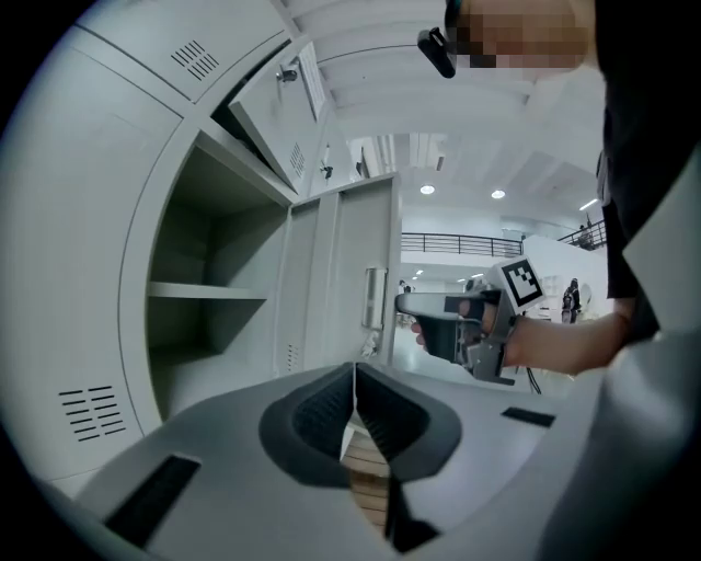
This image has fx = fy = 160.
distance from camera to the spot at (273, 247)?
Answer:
15.0 in
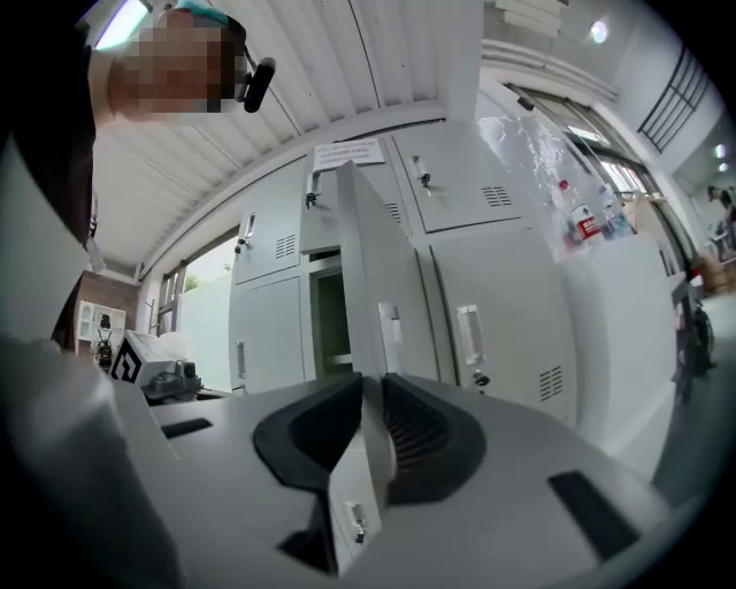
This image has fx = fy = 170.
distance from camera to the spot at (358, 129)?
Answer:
44.5 in
